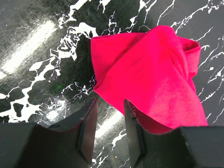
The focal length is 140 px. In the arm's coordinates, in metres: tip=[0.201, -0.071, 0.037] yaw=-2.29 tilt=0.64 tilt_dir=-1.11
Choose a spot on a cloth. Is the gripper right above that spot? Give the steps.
Cloth: at (150, 77)
Where the gripper would land: (107, 98)
Gap right in the image ≈ 0.046 m
Gap up in the image ≈ 0.026 m
Image right, in the arm's axes = (cos(yaw), sin(yaw)) = (cos(-2.29), sin(-2.29)) = (-0.659, -0.752)
Image up, in the arm's axes = (-sin(yaw), cos(yaw)) = (0.752, -0.659)
Move = gap right × image right + gap up × image up = 0.046 × (-0.659, -0.752) + 0.026 × (0.752, -0.659) = (-0.011, -0.052) m
New position = tip + move = (0.201, -0.071) + (-0.011, -0.052) = (0.190, -0.123) m
Distance to move = √((-0.011)² + (-0.052)²) = 0.053 m
Lined up (within 0.02 m)? 0.053 ≥ 0.02, so no
